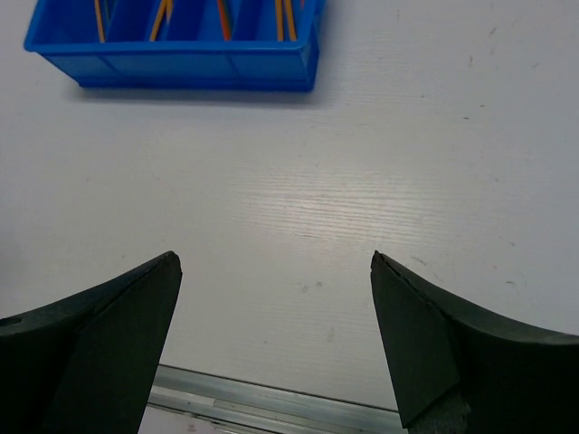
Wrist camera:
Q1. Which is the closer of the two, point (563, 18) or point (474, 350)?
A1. Point (474, 350)

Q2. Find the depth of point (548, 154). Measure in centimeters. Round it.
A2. 35cm

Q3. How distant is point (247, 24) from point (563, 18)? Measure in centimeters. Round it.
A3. 35cm

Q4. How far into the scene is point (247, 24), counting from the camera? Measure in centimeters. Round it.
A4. 43cm

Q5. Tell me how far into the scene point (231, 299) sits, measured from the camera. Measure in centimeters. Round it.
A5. 38cm

